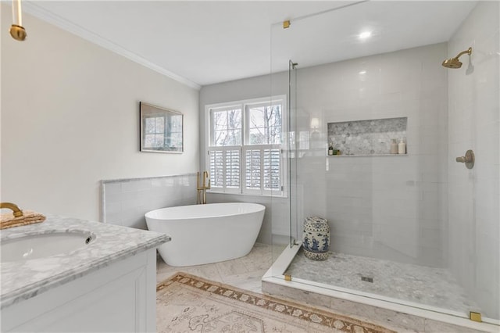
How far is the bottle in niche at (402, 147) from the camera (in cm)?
245.9
